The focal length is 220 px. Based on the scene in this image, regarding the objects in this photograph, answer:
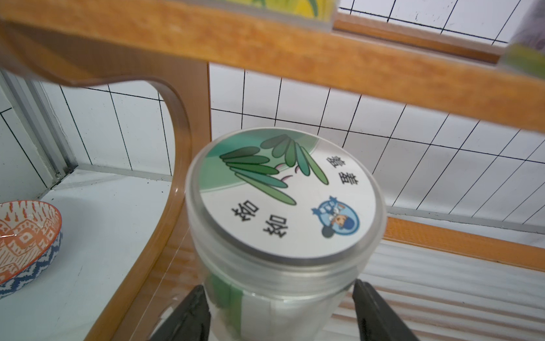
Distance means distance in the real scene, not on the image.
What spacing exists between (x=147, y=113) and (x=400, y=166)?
0.45m

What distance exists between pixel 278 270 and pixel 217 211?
2.8 cm

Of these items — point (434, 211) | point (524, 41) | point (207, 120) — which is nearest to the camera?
point (524, 41)

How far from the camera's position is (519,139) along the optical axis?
1.206ft

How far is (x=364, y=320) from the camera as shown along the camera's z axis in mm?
80

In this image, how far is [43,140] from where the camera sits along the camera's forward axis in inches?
15.22

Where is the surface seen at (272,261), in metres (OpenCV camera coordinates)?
(0.000, 0.026, 0.069)

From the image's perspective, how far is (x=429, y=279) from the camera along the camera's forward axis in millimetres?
332

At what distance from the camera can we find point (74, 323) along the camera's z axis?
0.24 meters

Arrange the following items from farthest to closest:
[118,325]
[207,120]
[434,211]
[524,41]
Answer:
1. [434,211]
2. [207,120]
3. [118,325]
4. [524,41]

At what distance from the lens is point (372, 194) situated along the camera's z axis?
0.304 ft

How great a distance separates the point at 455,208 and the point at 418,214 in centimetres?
9.0

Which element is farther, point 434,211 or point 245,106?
point 434,211

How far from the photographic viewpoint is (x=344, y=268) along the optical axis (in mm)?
73

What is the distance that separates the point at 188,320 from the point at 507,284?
50.0 centimetres

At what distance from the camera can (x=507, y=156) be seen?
388mm

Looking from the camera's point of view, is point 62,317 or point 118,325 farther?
point 62,317

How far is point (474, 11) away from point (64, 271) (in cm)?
56.3

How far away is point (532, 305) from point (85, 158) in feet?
2.60

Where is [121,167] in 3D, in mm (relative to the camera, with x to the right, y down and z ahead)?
(-296, -7, 438)

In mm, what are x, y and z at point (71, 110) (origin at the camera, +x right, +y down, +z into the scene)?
(-341, -95, 381)

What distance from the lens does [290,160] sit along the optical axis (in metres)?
0.10

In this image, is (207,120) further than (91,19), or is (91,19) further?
(207,120)
